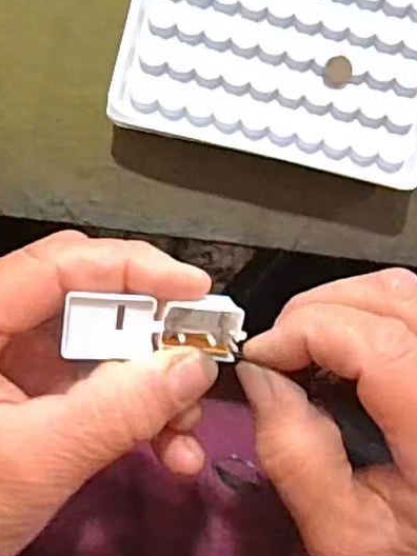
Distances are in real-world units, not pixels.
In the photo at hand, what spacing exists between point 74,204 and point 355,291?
135 millimetres

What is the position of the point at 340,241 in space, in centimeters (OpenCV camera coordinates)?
(5.8, -1.7, 29.9)

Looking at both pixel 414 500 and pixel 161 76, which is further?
pixel 161 76

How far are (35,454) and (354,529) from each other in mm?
98

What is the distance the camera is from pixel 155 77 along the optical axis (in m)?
0.276

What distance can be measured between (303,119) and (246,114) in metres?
0.024

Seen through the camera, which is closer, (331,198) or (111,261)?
(111,261)

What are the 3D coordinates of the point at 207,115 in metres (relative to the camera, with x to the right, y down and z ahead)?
(0.000, -0.067, 0.276)

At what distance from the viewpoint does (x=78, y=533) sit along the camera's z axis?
334mm

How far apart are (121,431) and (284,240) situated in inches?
5.06

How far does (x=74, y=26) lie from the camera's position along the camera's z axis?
0.290m

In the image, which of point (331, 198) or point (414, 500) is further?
point (331, 198)

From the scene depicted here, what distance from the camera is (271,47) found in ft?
0.899

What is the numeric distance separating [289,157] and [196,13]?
0.071 meters

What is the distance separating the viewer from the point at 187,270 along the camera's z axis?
0.211 metres

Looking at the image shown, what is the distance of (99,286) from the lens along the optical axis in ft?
0.677

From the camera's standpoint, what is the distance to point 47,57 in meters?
0.292

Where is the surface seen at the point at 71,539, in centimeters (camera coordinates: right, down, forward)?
(-6.3, 11.9, 33.0)

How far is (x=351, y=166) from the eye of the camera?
28.0cm

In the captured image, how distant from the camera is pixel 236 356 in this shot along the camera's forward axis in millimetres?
224

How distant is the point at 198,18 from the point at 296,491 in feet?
0.603
